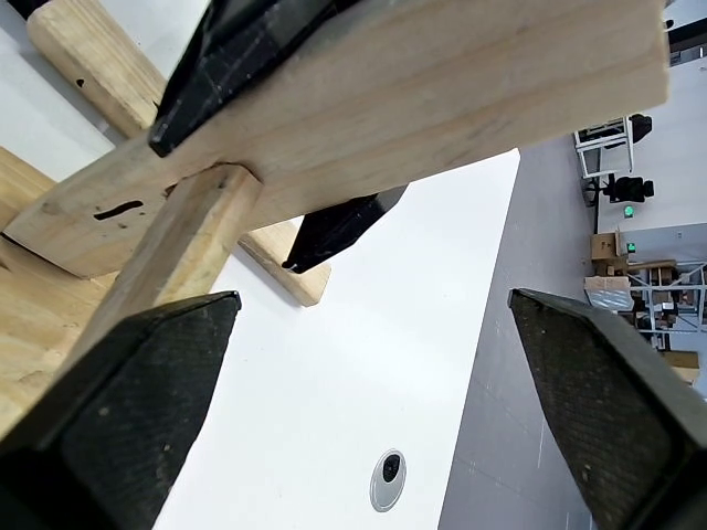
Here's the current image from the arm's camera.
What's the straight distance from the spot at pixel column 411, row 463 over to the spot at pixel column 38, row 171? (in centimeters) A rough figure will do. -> approx 37 cm
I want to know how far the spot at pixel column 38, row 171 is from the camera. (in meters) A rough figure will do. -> I'd estimate 0.16 m.
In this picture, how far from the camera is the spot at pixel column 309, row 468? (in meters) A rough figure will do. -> 0.26 m from the camera.
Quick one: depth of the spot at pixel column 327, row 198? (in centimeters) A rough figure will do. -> The camera is 11 cm from the spot at pixel column 327, row 198.
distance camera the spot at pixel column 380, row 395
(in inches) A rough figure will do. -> 13 in, roughly.
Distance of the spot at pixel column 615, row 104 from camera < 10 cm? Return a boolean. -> True
